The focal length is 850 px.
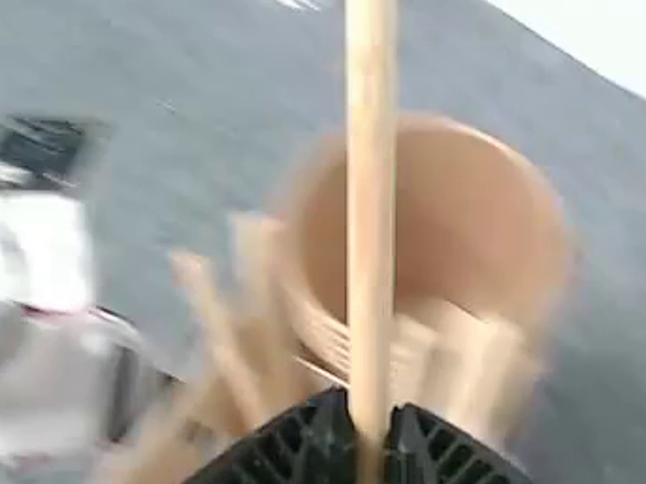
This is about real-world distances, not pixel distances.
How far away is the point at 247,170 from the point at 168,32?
15.8 centimetres

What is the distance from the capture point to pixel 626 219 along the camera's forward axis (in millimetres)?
497

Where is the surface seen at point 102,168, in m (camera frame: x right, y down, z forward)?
(-0.145, -0.048, 0.587)

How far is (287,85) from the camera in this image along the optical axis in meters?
0.621

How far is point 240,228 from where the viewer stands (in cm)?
54.4

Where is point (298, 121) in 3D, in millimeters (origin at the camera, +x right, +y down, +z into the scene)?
(-17, -83, 598)

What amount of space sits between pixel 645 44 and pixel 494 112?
0.102 metres

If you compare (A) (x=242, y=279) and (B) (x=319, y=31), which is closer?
(A) (x=242, y=279)

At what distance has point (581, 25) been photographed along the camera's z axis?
0.554 m

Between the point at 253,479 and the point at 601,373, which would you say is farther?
the point at 601,373

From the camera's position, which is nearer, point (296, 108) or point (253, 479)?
point (253, 479)

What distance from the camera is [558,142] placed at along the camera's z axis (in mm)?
539

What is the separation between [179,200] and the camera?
564mm

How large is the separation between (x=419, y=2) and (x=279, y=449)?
56.6 centimetres

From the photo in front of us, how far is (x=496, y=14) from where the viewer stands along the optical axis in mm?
623

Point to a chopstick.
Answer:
(370, 117)

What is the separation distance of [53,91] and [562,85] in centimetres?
35.9

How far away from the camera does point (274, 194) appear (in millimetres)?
558
